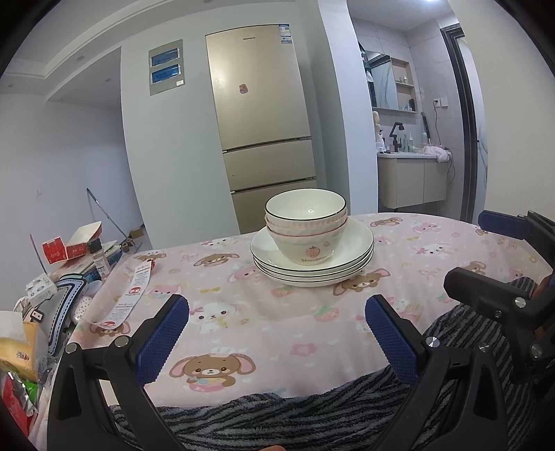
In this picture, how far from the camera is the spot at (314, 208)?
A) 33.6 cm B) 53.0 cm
A) 33.6 cm
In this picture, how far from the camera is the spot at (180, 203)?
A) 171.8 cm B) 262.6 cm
A) 171.8 cm
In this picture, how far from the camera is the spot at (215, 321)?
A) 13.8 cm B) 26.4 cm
B) 26.4 cm
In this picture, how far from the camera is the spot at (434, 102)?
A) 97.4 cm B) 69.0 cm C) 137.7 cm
C) 137.7 cm
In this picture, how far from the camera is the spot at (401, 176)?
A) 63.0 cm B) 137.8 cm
B) 137.8 cm
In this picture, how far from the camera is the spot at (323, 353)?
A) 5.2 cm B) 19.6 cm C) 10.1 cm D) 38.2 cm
B) 19.6 cm
